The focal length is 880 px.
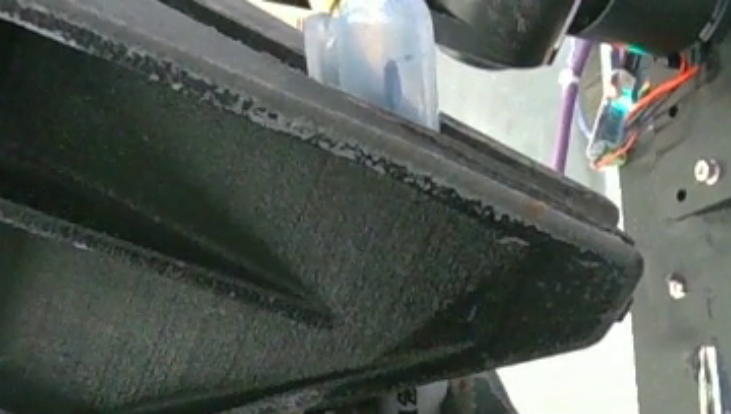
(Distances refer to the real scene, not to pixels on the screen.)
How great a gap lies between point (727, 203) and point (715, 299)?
4.1 cm

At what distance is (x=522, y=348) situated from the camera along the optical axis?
0.337 feet

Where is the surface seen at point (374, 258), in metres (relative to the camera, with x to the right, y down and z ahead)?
(0.001, 0.006, 0.101)

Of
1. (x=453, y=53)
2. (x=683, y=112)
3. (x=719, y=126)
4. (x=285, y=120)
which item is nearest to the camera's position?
(x=285, y=120)

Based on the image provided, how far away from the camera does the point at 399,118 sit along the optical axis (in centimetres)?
10.4

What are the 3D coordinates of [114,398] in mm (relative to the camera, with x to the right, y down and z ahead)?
(-31, 24, 110)

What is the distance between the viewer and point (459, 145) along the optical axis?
0.354ft

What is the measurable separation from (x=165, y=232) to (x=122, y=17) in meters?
0.025

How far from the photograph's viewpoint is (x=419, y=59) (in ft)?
0.359

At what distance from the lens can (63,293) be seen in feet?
0.349

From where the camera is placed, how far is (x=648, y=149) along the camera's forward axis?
1.344ft

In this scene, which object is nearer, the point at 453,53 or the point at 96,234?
the point at 96,234

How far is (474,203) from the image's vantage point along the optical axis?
0.319 ft

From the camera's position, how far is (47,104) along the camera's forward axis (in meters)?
0.099

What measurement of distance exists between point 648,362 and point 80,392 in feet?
1.085

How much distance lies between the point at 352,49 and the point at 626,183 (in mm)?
344

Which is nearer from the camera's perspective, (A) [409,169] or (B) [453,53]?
(A) [409,169]

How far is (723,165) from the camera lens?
14.04 inches

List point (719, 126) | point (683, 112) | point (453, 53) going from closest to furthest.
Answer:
point (453, 53)
point (719, 126)
point (683, 112)

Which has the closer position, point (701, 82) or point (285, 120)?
point (285, 120)

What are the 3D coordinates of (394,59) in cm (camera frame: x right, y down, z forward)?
(0.4, -1.8, 10.8)

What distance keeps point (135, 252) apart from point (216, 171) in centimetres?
1.3

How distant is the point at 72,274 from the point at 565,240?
5.8 centimetres
